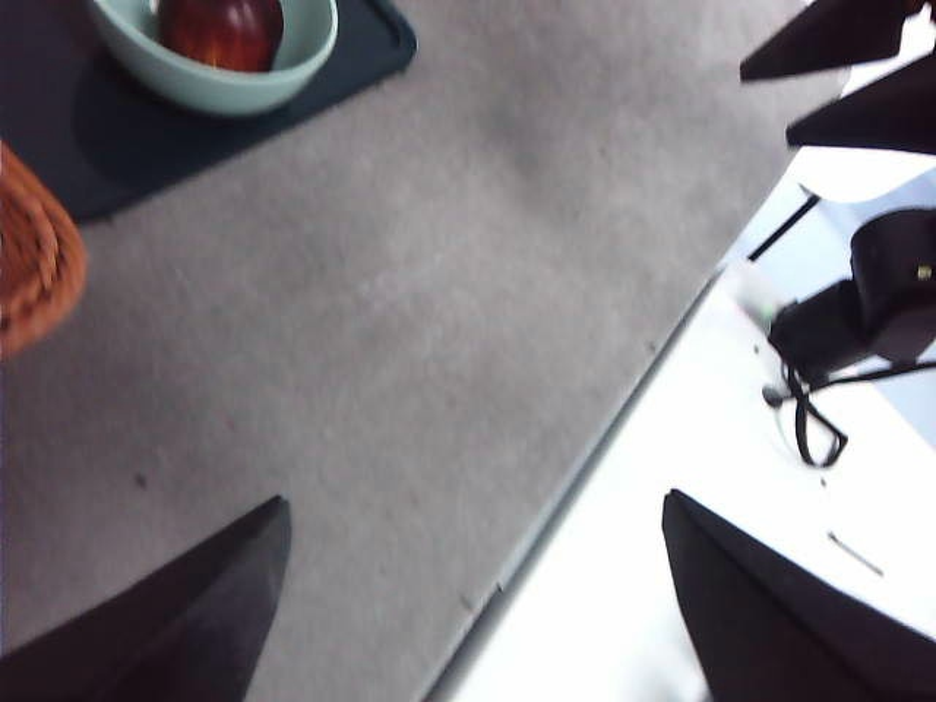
**how far to the bowl at (256, 91) from gripper tips in each direction
Answer in cm. Leave out the unit. Use signs: + is right and up and forward.**
(-10.8, +7.6, +23.9)

